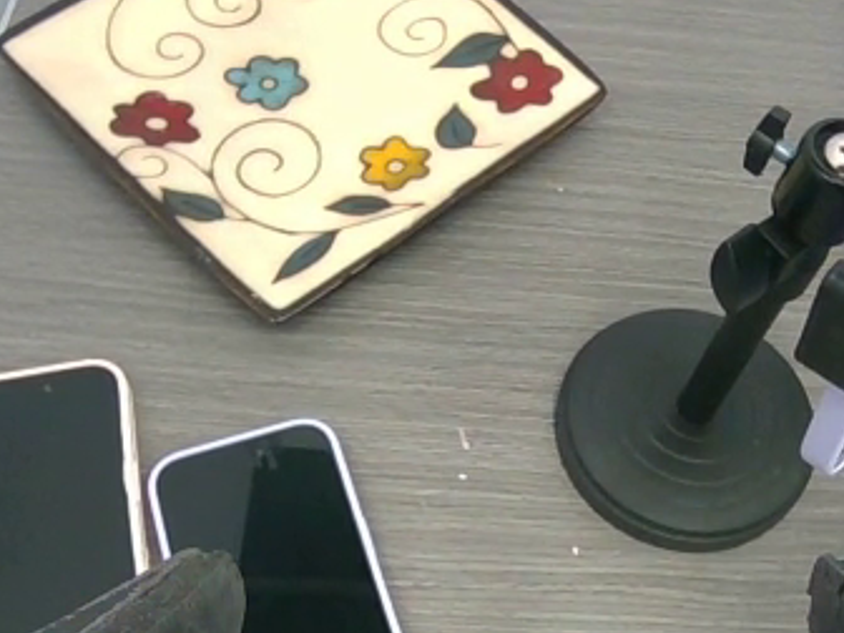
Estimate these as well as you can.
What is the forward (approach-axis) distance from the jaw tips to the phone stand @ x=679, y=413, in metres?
0.192m.
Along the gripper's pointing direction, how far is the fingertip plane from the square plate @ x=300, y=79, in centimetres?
36.4cm.
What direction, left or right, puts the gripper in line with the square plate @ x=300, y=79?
Left.
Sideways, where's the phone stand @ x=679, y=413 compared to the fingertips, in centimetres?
Right by 6.0cm.
